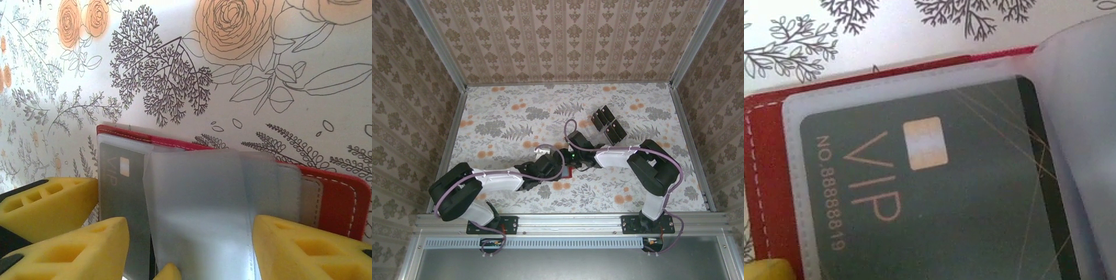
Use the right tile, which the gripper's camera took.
In camera coordinates, the point at <993, 110> has a depth of 3.8 in.
In camera coordinates, the point at <762, 92> has a depth of 4.4 in.
In camera coordinates, the VIP card at pixel <932, 230> has a depth of 3.7 in.
